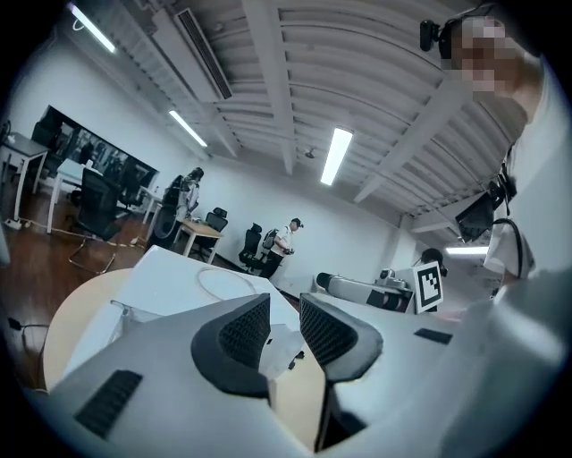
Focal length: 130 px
> I'd like the distance from the camera to pixel column 361, row 133. [m] Leave out the unit.
1.56
> Depth reading at pixel column 224, row 115 (m)? Leave out the unit.
2.27
> Where along the depth axis is pixel column 190, row 122, counting from the camera (m)? Leave out the unit.
2.43
> What distance separates pixel column 270, row 193 from the camera (m)? Leave out the unit.
3.24
> What depth does the camera see pixel column 314, row 201 at (m)? Leave out the unit.
3.09
> Looking at this photo, what's the depth of pixel column 322, row 207 (m)? Leave out the unit.
3.06
> Along the viewing direction, how far away is pixel column 239, row 174 (m)? Leave out the unit.
3.40
